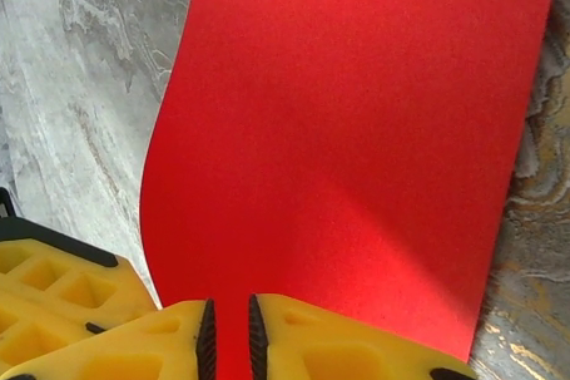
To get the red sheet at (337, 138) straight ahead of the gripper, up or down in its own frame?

up

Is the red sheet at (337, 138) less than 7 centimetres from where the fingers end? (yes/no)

yes

